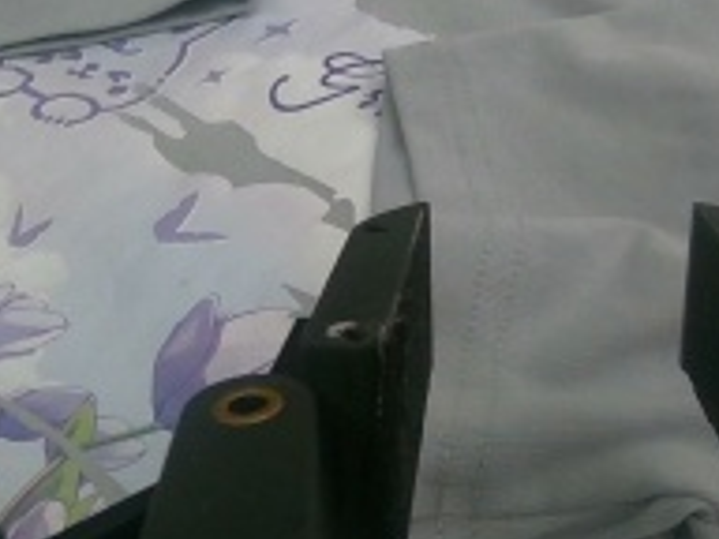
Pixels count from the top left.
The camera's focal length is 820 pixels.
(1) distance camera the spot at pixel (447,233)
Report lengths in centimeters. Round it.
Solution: 18 cm
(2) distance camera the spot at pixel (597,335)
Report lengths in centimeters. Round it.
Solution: 15 cm
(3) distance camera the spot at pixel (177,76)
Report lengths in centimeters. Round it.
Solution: 24 cm
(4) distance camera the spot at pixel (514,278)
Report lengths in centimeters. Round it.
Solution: 17 cm
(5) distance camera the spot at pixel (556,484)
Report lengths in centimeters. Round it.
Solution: 13 cm
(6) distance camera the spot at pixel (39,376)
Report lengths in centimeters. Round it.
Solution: 18 cm
